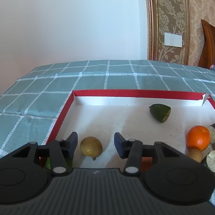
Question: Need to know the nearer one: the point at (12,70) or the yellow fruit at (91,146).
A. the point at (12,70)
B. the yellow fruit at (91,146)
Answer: B

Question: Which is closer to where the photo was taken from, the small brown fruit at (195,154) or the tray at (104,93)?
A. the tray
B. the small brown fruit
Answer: B

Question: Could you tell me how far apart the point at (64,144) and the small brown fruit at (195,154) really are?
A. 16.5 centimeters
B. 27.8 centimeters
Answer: A

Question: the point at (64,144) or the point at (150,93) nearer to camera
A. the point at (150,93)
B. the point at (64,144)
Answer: B

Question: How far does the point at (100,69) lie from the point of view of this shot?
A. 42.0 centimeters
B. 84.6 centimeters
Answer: A

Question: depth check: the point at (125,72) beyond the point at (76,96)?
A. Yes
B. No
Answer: A

